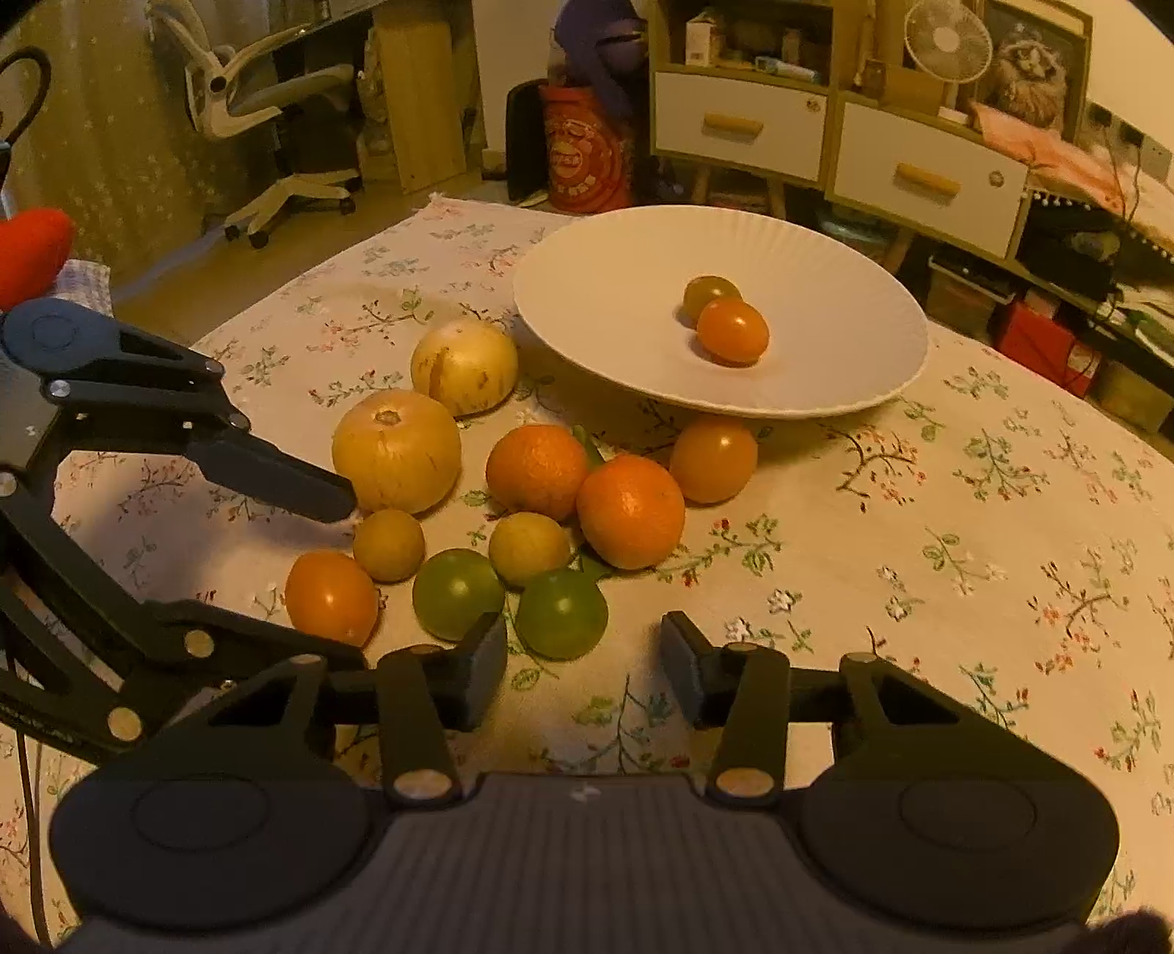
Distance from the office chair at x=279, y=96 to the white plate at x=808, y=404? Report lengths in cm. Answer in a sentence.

The distance of the white plate at x=808, y=404 from the office chair at x=279, y=96 is about 179.0 cm.

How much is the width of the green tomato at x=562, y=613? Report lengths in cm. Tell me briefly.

The green tomato at x=562, y=613 is roughly 2.9 cm across.

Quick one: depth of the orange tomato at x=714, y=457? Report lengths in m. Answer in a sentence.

Along the camera's viewing axis, the orange tomato at x=714, y=457 is 0.194 m out.

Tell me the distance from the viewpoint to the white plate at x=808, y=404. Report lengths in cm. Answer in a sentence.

Along the camera's viewing axis, the white plate at x=808, y=404 is 19.1 cm out.

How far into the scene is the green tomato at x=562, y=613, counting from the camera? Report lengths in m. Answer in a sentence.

The camera is separated from the green tomato at x=562, y=613 by 0.158 m.

